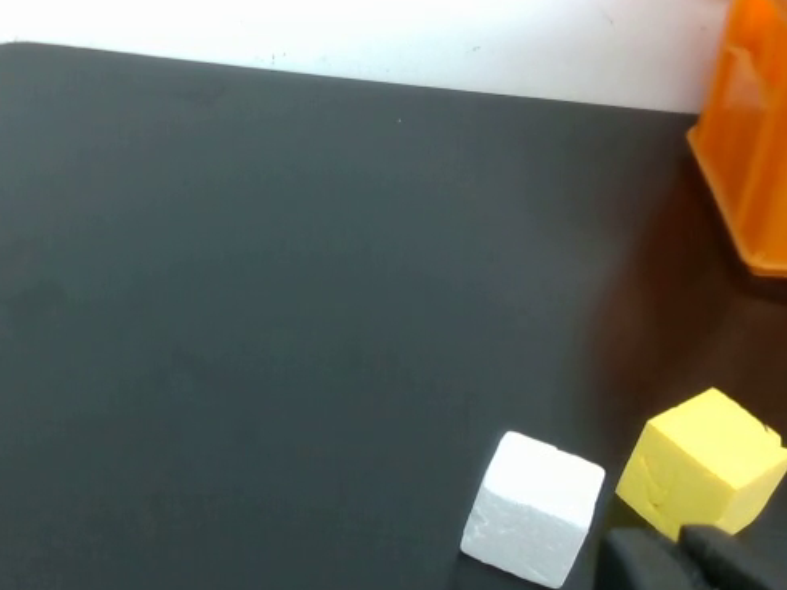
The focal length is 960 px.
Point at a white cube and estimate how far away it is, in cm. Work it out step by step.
Pixel: (532, 507)
Edge pixels: (509, 573), (556, 449)
Size in pixels = √((556 − 509)² + (573 − 449)²) = 133 px
Actual size ≈ 4.7 cm
Distance from the camera = focal length × actual size / size in pixels = 960 × 4.7 / 133 = 33.9 cm
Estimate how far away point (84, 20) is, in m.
0.62
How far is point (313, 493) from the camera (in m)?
0.36
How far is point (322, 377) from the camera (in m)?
0.41
